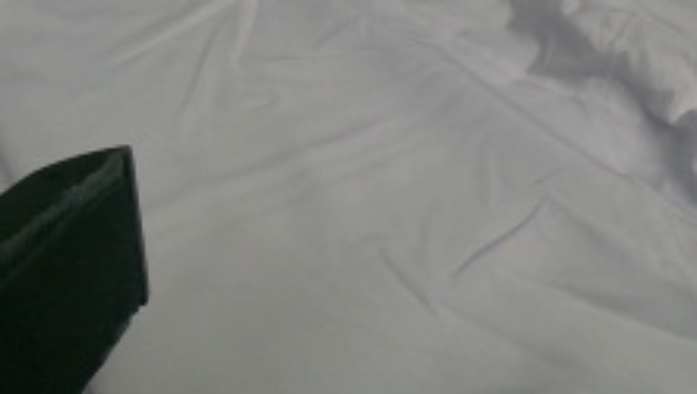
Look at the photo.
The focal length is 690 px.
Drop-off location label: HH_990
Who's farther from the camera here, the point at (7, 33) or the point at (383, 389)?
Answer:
point at (7, 33)
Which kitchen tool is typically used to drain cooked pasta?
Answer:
a colander
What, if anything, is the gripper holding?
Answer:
nothing visible
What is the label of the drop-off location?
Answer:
HH_990
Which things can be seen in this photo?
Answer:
pale wrinkled fabric, dark gripper part
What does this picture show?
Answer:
A dark, angular gripper part pokes in at the left edge over a pale, wrinkled sheet of fabric.
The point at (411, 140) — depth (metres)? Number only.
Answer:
0.221
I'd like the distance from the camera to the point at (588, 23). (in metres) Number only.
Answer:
0.273
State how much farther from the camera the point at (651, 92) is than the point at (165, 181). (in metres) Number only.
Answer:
0.033
